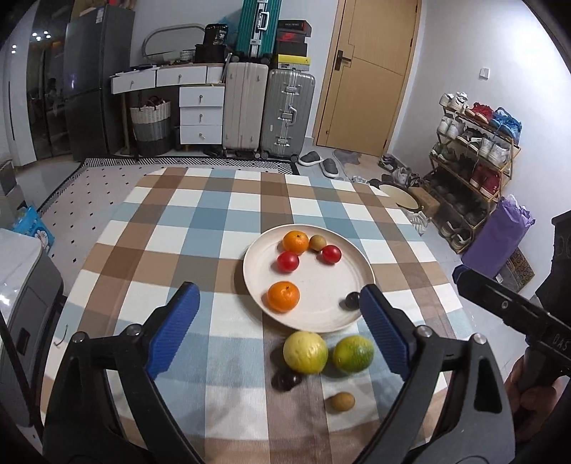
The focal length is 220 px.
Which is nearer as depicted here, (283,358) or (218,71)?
(283,358)

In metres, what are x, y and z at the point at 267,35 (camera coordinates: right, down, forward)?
(-0.085, -1.370, 1.153)

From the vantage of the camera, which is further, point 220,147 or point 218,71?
point 220,147

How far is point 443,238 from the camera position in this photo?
128.3 centimetres

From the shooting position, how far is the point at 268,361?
222 mm

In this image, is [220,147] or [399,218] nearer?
[399,218]

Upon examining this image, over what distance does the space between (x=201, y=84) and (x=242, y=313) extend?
5.415 feet

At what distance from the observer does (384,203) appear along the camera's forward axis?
1.838ft

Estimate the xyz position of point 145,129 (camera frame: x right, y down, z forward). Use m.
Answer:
(-1.073, -0.762, 1.405)

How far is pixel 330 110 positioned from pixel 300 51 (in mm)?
809

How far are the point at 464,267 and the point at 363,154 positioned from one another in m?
2.502

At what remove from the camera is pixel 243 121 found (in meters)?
1.541

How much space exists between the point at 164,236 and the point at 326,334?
12.00 inches

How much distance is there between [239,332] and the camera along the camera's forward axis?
246 millimetres

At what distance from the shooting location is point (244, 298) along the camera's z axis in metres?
0.287

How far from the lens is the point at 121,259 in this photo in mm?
289

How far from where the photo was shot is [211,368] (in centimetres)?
20.2

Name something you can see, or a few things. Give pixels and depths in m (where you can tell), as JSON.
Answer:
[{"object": "open shoe rack", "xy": [471, 161]}, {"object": "wooden door", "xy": [371, 71], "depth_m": 1.734}, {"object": "woven basket", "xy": [151, 125], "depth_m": 1.405}]
